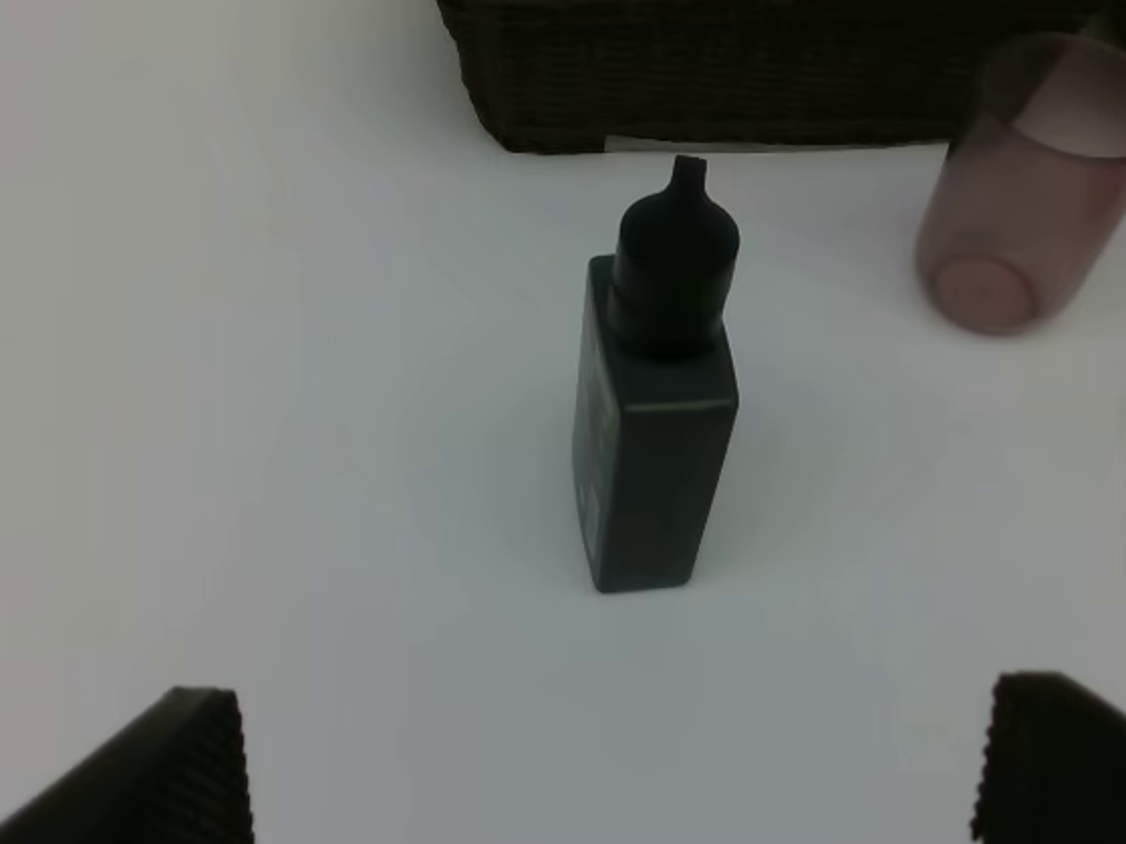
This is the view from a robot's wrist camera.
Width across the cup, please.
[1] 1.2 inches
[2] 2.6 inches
[2]
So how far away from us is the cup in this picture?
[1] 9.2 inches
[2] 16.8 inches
[2]
